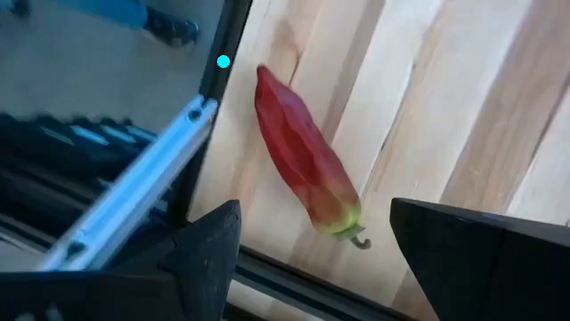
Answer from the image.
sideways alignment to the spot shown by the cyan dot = Left: 6.5 cm.
